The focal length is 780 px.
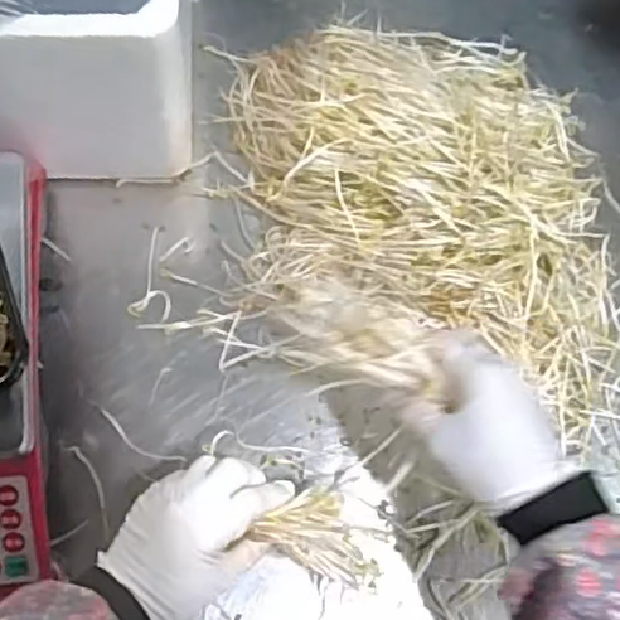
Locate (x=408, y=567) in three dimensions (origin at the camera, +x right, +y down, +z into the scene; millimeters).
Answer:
(74, 196, 597)

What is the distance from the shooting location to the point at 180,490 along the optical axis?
483 millimetres

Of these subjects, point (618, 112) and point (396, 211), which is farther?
point (618, 112)

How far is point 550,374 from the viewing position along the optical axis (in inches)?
25.08

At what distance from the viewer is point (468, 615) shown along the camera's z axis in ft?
1.93

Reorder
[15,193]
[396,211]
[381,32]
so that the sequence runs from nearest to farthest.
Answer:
[15,193] → [396,211] → [381,32]

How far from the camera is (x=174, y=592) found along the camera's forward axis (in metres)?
0.47

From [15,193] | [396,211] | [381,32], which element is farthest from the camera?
[381,32]

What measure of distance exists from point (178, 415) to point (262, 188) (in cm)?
20.5

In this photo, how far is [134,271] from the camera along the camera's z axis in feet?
2.11

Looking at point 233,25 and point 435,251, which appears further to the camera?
point 233,25

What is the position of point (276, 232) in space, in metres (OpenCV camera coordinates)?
(-0.029, -0.066, 0.660)

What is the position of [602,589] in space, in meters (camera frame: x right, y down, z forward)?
(0.146, 0.140, 0.399)

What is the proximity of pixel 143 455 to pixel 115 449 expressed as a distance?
0.02 meters

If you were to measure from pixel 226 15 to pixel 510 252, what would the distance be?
13.57 inches

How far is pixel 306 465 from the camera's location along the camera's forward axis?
60.9cm

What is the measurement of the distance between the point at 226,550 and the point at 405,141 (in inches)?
14.35

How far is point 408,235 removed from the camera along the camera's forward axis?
2.091 feet

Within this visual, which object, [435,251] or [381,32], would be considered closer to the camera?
[435,251]

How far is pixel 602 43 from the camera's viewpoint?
2.517 feet

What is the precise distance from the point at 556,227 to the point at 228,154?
28.9cm

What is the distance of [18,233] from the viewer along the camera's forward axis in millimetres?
537

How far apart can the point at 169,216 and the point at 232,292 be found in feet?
0.29
